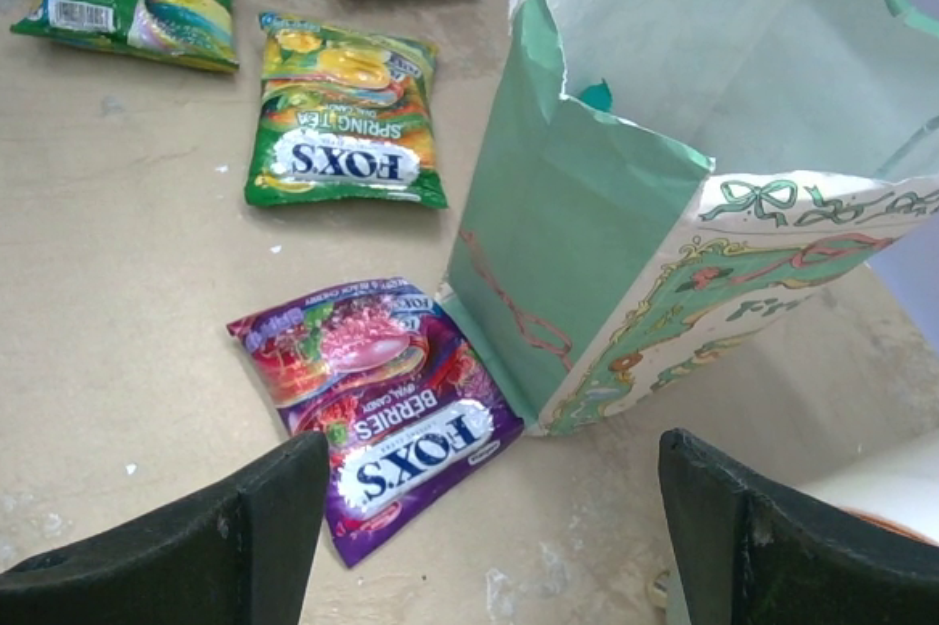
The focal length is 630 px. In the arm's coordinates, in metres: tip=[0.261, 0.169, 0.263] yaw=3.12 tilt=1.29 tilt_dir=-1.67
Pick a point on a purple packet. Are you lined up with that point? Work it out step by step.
Purple packet: pixel (364, 365)
Going straight down, the gripper lands at: (385, 557)
Gap right in the image ≈ -0.022 m
Gap up in the image ≈ 0.106 m
Image right, in the arm's axes = (cos(yaw), sin(yaw)) = (cos(3.12), sin(3.12)) = (-1.000, 0.022)
Image up, in the arm's axes = (-sin(yaw), cos(yaw)) = (-0.022, -1.000)
Move = gap right × image right + gap up × image up = -0.022 × (-1.000, 0.022) + 0.106 × (-0.022, -1.000) = (0.020, -0.106) m
Target = tip + move = (0.261, 0.169) + (0.020, -0.106) = (0.281, 0.063) m
Length of the move = √(0.020² + (-0.106)²) = 0.108 m
Lined up (within 0.02 m)? 0.108 ≥ 0.02, so no
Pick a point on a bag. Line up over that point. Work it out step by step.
Bag: pixel (793, 124)
Going straight down, the gripper lands at: (385, 557)
Gap right in the image ≈ 0.205 m
Gap up in the image ≈ 0.233 m
Image right, in the arm's axes = (cos(yaw), sin(yaw)) = (cos(3.12), sin(3.12)) = (-1.000, 0.022)
Image up, in the arm's axes = (-sin(yaw), cos(yaw)) = (-0.022, -1.000)
Move = gap right × image right + gap up × image up = 0.205 × (-1.000, 0.022) + 0.233 × (-0.022, -1.000) = (-0.210, -0.228) m
Target = tip + move = (0.261, 0.169) + (-0.210, -0.228) = (0.051, -0.059) m
Length of the move = √((-0.210)² + (-0.228)²) = 0.310 m
Lined up before moving (within 0.02 m)? 0.310 ≥ 0.02, so no
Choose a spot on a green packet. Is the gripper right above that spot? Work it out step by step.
Green packet: pixel (177, 21)
Going straight down, the gripper lands at: (385, 557)
Gap right in the image ≈ -0.171 m
Gap up in the image ≈ 0.348 m
Image right, in the arm's axes = (cos(yaw), sin(yaw)) = (cos(3.12), sin(3.12)) = (-1.000, 0.022)
Image up, in the arm's axes = (-sin(yaw), cos(yaw)) = (-0.022, -1.000)
Move = gap right × image right + gap up × image up = -0.171 × (-1.000, 0.022) + 0.348 × (-0.022, -1.000) = (0.163, -0.352) m
Target = tip + move = (0.261, 0.169) + (0.163, -0.352) = (0.424, -0.183) m
Length of the move = √(0.163² + (-0.352)²) = 0.388 m
Lined up (within 0.02 m)? 0.388 ≥ 0.02, so no
